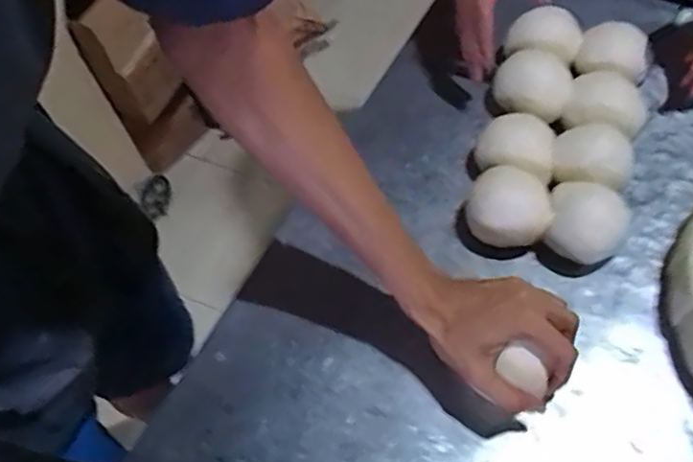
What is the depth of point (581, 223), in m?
0.514
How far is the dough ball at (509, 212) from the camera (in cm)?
56.5
